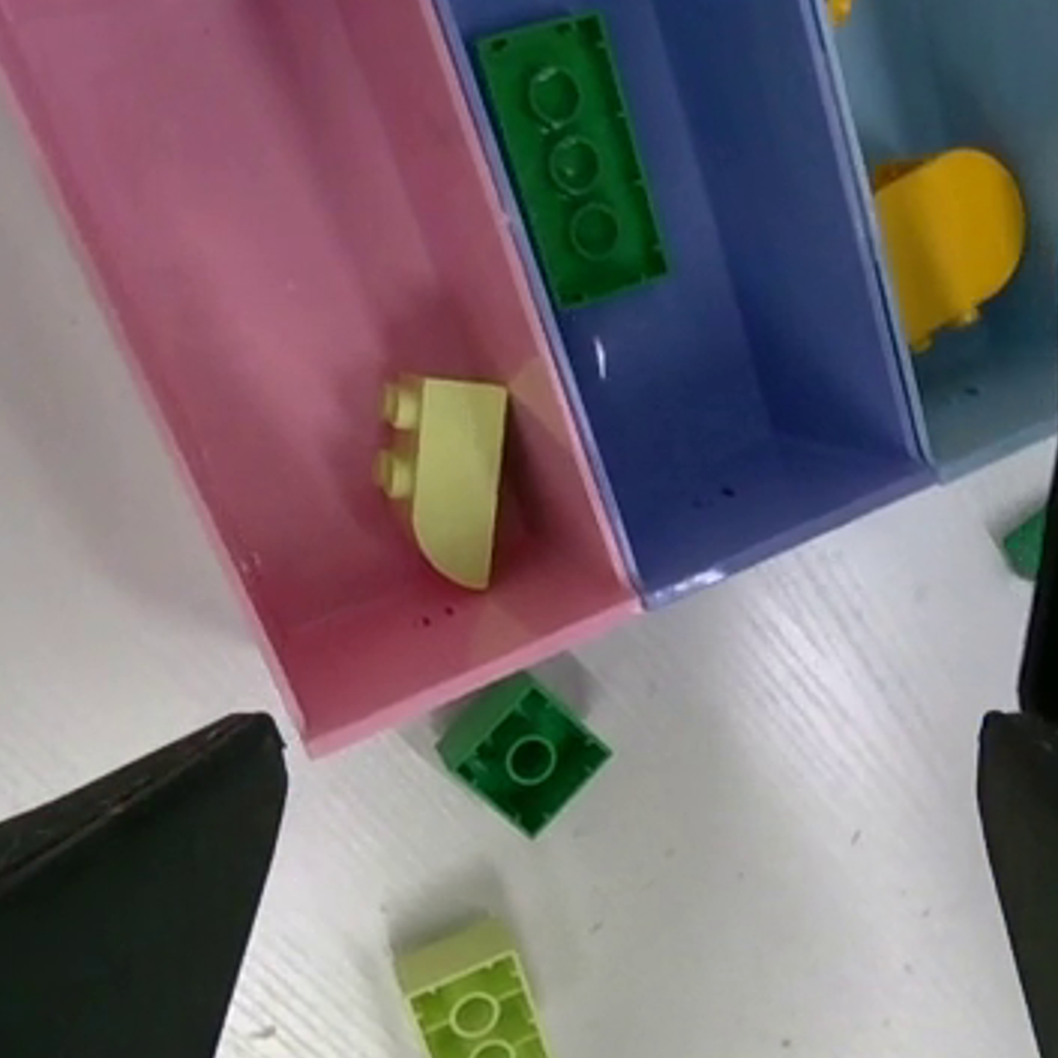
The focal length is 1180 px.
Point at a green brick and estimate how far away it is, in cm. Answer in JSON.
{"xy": [549, 73], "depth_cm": 27.0}
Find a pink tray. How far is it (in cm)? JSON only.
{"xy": [223, 55], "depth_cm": 25.6}
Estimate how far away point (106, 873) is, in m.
0.106
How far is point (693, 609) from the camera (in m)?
0.335
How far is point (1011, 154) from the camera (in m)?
0.304
